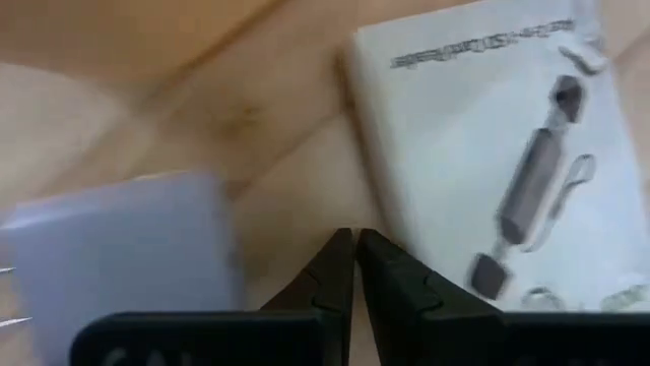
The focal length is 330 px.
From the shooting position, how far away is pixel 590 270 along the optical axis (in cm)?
10.7

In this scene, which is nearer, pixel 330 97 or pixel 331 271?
pixel 331 271

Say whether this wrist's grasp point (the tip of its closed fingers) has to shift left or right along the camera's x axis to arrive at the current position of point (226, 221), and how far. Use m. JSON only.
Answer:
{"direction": "left", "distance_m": 0.040}

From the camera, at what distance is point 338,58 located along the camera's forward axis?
0.332ft

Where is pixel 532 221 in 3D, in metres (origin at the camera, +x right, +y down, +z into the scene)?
(0.065, 0.011, 0.103)

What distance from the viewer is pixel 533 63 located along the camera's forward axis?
0.338 feet

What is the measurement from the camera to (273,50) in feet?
0.32

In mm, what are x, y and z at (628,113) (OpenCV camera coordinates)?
(111, -27, 120)

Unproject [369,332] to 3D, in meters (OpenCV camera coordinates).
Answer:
(0.014, 0.048, 0.108)

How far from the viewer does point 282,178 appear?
101 mm

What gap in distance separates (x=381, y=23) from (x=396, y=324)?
8.3 cm

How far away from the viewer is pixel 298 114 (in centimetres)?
10.0

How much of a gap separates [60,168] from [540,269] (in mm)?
145

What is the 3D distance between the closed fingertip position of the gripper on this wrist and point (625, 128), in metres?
0.10

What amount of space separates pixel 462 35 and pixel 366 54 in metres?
0.03

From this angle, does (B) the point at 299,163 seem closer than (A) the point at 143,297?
No

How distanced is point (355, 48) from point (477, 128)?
0.146 ft

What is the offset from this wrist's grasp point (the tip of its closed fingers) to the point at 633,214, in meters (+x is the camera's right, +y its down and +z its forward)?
(0.094, -0.010, 0.001)

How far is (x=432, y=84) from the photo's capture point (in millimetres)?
100

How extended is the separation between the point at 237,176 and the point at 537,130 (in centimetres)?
9.5

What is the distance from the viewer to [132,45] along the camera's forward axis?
8.9cm

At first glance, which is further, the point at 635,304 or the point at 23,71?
the point at 635,304

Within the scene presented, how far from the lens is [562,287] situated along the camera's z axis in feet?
0.35

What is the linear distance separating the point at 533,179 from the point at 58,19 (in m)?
0.14

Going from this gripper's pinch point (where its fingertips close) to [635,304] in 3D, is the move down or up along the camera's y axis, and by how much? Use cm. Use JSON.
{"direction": "down", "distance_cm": 2.2}
